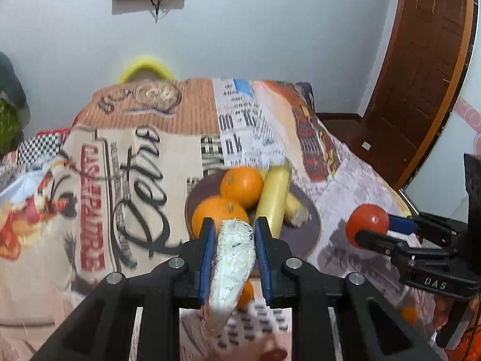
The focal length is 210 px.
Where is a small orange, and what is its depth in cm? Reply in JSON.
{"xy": [218, 208], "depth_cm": 22.4}
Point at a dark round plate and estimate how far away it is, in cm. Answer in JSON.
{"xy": [302, 240], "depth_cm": 26.5}
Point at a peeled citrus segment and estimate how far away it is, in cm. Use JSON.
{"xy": [235, 258], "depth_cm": 10.2}
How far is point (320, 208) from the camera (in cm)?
32.2
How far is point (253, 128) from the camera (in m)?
0.456
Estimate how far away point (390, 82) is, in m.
1.485
